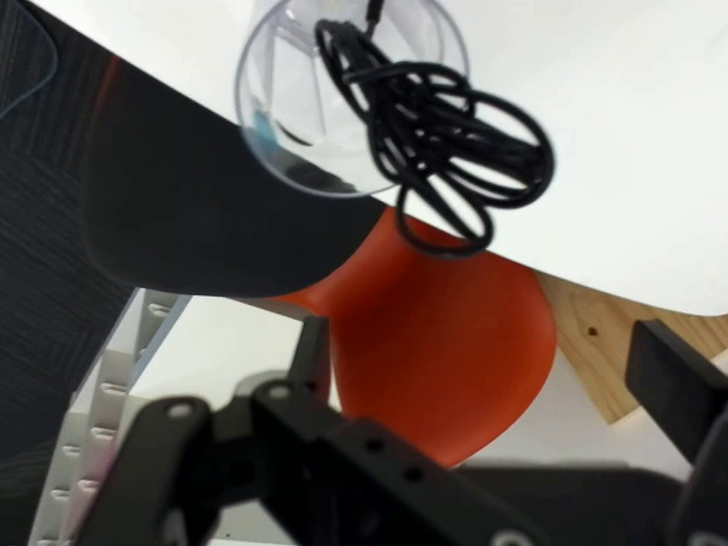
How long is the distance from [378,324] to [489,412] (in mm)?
267

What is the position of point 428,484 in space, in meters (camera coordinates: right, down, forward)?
(0.009, 0.031, 0.082)

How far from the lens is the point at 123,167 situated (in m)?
0.73

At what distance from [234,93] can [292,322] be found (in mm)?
697

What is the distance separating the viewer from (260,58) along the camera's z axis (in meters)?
0.35

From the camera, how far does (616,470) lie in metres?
0.09

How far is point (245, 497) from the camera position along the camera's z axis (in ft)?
0.38

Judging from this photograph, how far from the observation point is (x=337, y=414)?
0.10 meters

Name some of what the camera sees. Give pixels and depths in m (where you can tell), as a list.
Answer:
- cable (413, 118)
- cup (292, 91): 0.371 m
- red chair (437, 363): 0.741 m

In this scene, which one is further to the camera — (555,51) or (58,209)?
(58,209)

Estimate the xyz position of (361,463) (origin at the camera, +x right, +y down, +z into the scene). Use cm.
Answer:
(0.0, 3.0, 8.6)

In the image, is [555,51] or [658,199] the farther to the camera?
[658,199]

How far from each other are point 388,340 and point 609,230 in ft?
1.31

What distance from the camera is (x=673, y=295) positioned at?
1.986 feet

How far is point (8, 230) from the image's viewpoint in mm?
1277

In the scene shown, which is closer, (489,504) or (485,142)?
(489,504)

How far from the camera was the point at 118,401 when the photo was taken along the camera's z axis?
4.495ft

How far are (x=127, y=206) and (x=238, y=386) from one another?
1.602ft
